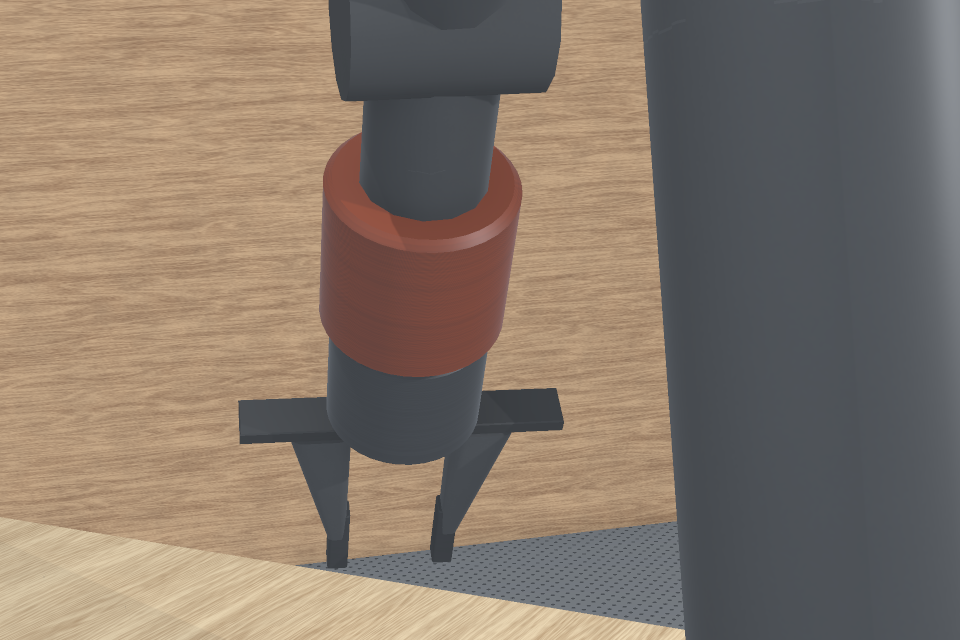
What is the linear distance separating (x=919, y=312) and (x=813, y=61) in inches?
1.22

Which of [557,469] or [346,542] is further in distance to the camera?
[557,469]

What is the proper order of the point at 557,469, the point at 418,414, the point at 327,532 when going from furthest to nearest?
the point at 557,469 → the point at 327,532 → the point at 418,414

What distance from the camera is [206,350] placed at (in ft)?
11.43

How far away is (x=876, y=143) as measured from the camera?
0.17m

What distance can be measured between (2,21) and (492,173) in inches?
117.15

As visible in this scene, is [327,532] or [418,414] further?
[327,532]

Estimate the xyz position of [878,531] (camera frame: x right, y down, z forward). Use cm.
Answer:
(4.5, 2.4, 17.4)

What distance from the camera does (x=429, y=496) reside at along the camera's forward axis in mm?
3672

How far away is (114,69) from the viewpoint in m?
3.33

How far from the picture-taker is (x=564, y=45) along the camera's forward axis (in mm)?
3558

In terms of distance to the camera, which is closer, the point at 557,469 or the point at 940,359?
the point at 940,359

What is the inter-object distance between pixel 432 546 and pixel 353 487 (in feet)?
9.77

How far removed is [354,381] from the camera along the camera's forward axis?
1.835ft

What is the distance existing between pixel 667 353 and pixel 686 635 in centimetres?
3.6

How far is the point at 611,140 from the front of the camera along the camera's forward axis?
3.62 meters

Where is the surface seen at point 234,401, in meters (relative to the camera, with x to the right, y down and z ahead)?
(-0.563, 0.187, 3.520)

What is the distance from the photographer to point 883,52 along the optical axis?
174 mm

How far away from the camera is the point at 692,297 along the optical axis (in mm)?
185

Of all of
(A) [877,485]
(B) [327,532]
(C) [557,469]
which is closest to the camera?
(A) [877,485]

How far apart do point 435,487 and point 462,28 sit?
10.709 ft

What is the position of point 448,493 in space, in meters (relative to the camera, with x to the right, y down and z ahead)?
(-0.013, 0.072, 0.638)

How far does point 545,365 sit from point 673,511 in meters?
0.51
